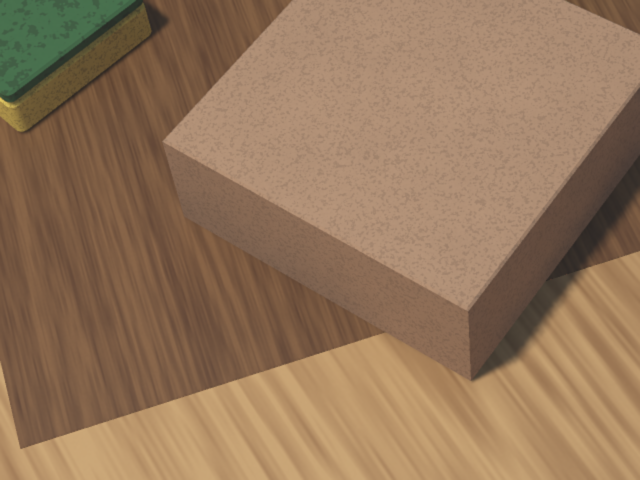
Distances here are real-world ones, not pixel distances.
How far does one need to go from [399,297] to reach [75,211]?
13.4 cm

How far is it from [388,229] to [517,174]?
4.5 cm

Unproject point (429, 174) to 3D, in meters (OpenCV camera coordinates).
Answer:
(0.035, -0.021, 0.518)

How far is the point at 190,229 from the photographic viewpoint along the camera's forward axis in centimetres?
57.1

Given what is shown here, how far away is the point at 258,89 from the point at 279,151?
0.090 ft

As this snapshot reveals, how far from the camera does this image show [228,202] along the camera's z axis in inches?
21.28

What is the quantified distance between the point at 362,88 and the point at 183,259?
8.7cm

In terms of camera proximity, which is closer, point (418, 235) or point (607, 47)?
point (418, 235)

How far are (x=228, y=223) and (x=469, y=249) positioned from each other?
0.09m

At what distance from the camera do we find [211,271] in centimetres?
56.1

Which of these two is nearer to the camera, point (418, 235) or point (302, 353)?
point (418, 235)

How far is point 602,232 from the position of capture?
1.818ft

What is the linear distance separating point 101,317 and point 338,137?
0.10 m

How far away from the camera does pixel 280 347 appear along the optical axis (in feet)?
1.78

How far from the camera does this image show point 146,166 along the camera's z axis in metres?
0.59

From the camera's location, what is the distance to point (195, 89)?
606 mm

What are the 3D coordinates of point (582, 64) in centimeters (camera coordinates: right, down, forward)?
(8.7, -5.8, 53.7)

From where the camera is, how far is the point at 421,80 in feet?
1.77

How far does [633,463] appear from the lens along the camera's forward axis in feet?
1.66

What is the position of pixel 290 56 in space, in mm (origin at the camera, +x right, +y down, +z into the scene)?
(-10, -62, 551)
